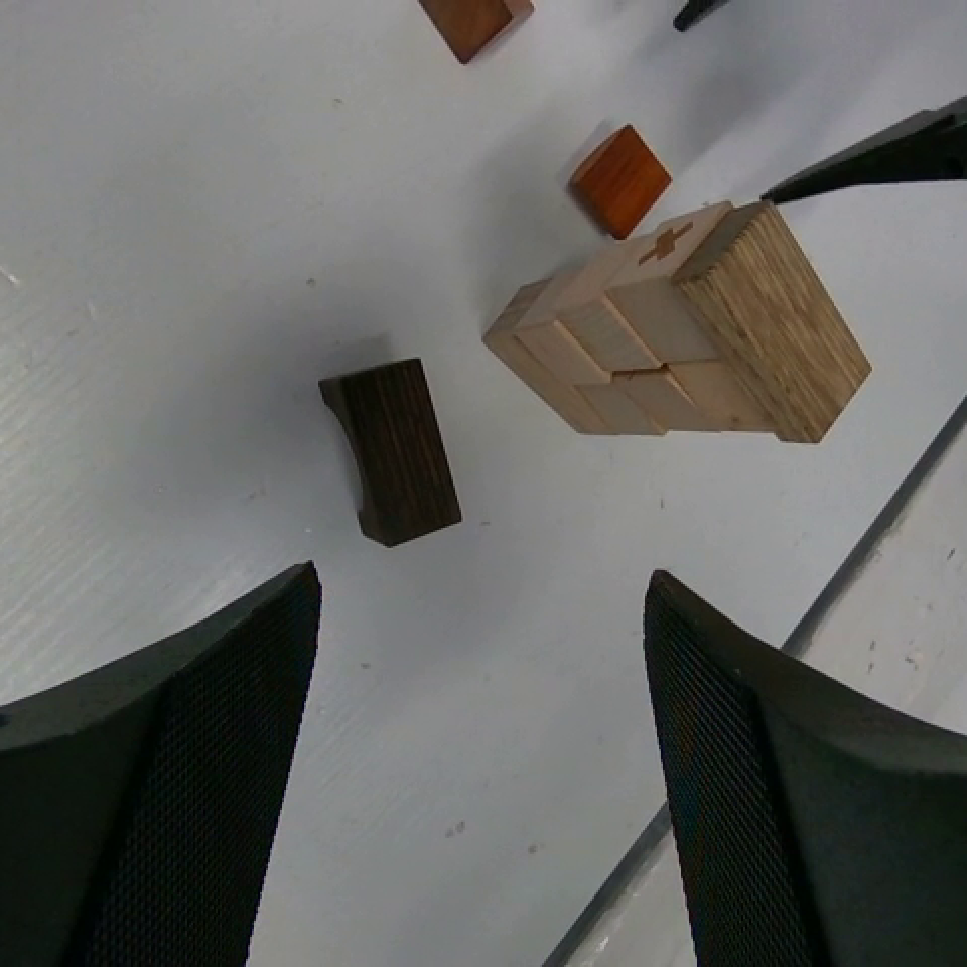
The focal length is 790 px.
Query: Horizontal position check: is the reddish-brown block at (621, 180) right or left of the dark brown cuboid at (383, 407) in the image?
(1) left
(2) right
Result: (2) right
Query: Relative to the photo, should the reddish-brown block at (621, 180) be pushed down or up so it arrives at the dark brown cuboid?
(1) down
(2) up
Result: (1) down
